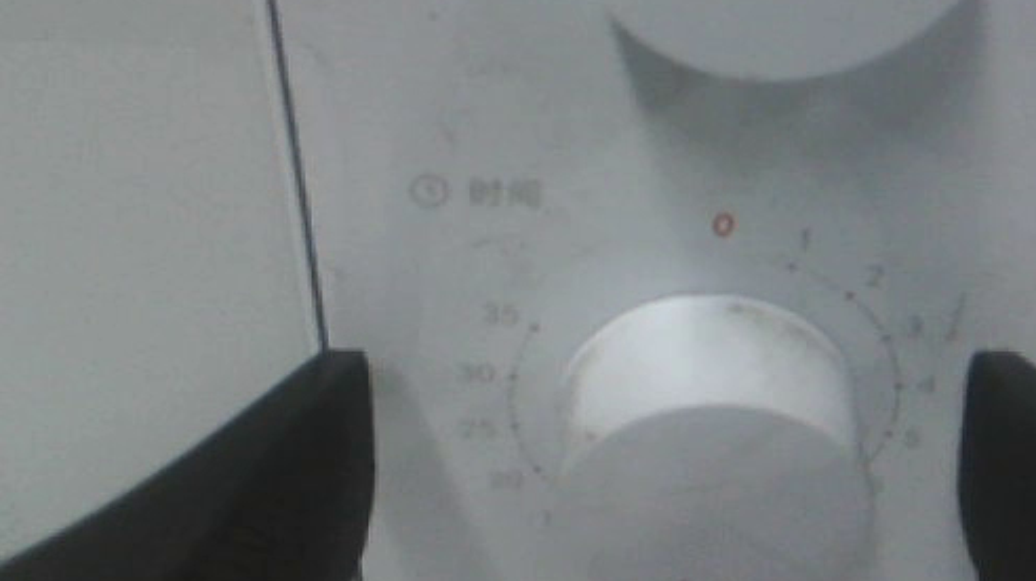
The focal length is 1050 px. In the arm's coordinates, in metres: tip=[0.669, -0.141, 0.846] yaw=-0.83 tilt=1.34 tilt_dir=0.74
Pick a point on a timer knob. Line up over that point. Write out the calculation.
Timer knob: at (714, 422)
Going straight down, the gripper lands at: (674, 421)
Error right in the picture ~ 0.004 m
Error up in the picture ~ -0.004 m
Picture right, in the arm's axes = (cos(yaw), sin(yaw)) = (cos(-0.83), sin(-0.83)) = (0.675, -0.738)
Picture up, in the arm's axes = (-sin(yaw), cos(yaw)) = (0.738, 0.675)
Move = error right * picture right + error up * picture up = 0.004 * (0.675, -0.738) + (-0.004) * (0.738, 0.675) = (0.000, -0.006) m
Goal = tip + move = (0.669, -0.141) + (0.000, -0.006) = (0.669, -0.147) m
Distance to move = sqrt(0.000**2 + (-0.006)**2) = 0.006 m
Lined up before moving (within 0.02 m)? 0.006 < 0.02, so yes
